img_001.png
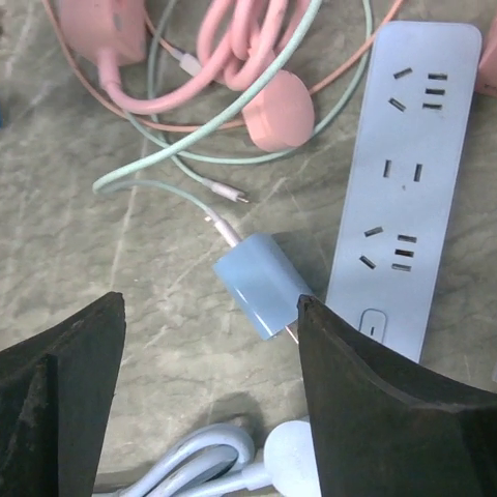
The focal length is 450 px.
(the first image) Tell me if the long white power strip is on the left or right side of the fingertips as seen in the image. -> right
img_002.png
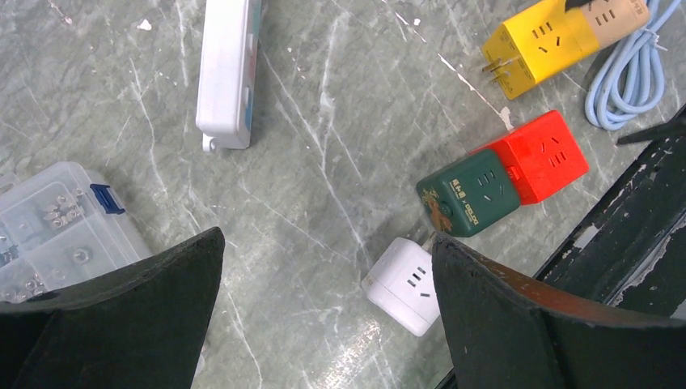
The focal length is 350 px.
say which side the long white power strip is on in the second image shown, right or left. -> left
